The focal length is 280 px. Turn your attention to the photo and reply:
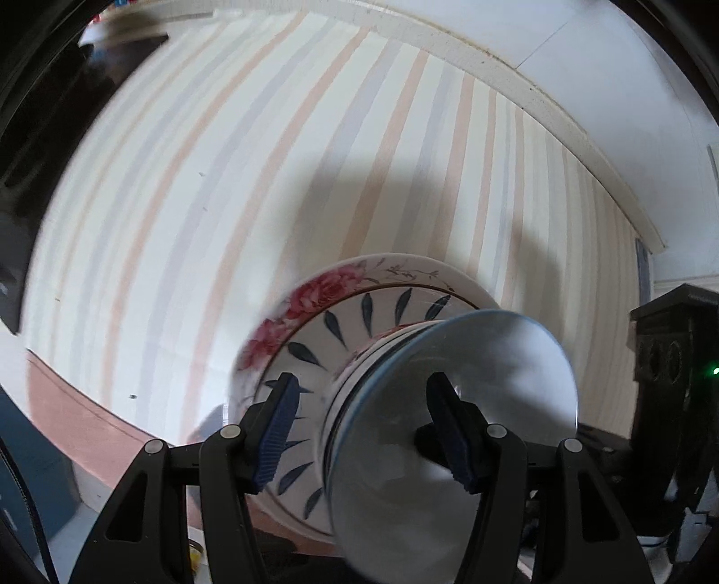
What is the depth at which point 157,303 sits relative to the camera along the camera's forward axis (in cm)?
15.8

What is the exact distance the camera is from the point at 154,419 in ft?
0.49

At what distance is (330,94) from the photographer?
199 millimetres

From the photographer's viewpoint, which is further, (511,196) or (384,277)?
(511,196)

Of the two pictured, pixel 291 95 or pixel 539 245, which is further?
pixel 539 245

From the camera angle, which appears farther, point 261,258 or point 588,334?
point 588,334

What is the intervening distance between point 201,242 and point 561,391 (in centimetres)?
23.3

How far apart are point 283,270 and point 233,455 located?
13.7 cm

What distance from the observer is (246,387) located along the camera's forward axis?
130mm

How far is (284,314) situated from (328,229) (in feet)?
0.27

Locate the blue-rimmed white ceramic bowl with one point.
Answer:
[472,369]

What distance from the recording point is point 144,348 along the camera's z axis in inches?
6.05

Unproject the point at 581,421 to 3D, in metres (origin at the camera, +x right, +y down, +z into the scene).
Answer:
(0.300, 0.158, 0.263)

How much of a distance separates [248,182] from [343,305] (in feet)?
0.40

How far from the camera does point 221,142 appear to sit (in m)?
0.17

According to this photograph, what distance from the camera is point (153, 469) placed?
0.05m

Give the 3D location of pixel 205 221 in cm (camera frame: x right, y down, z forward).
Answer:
(-11.4, -6.1, 17.0)

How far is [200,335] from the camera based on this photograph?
166mm
